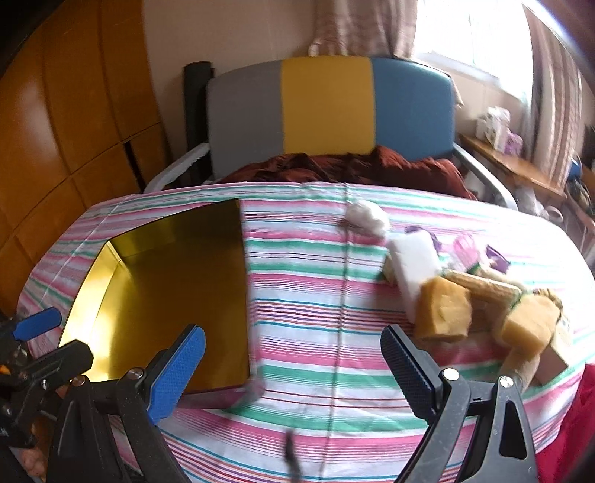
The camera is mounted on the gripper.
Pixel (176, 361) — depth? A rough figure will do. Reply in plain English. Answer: Close to 8 centimetres.
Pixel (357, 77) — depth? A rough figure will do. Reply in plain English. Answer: Close to 68 centimetres.
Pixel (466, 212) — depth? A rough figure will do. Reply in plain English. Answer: Close to 37 centimetres.
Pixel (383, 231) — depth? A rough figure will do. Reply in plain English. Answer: Close to 32 centimetres.
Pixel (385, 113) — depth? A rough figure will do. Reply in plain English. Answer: Close to 73 centimetres.
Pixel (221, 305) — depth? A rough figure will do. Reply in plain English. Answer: Close to 26 centimetres.
